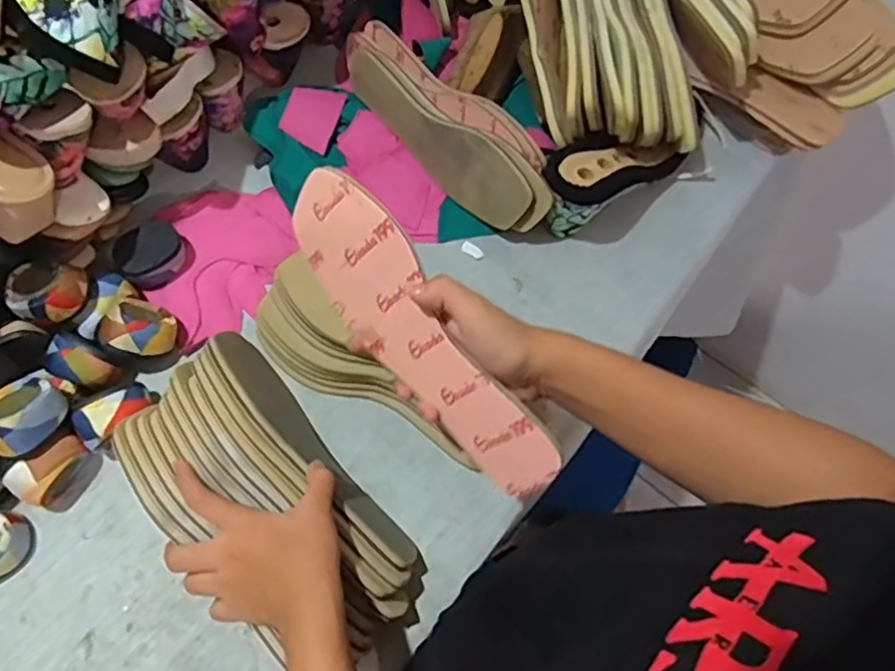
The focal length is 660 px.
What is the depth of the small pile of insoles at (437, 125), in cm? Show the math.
Edges: (353, 32), (540, 221)
Physical span ~ 25.8 cm
Apparent span = sqrt((540 - 353)**2 + (221 - 32)**2) = 266 px
Depth = focal length * physical span / apparent span = 660 * 25.8 / 266 = 64.0 cm
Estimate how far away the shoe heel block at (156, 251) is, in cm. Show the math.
Edges: (122, 275), (182, 236)
Physical span ~ 6.8 cm
Apparent span = sqrt((182 - 122)**2 + (275 - 236)**2) = 72 px
Depth = focal length * physical span / apparent span = 660 * 6.8 / 72 = 62.3 cm
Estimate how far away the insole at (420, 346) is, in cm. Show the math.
Edges: (305, 181), (531, 496)
Physical span ~ 24.9 cm
Apparent span = sqrt((531 - 305)**2 + (496 - 181)**2) = 388 px
Depth = focal length * physical span / apparent span = 660 * 24.9 / 388 = 42.4 cm
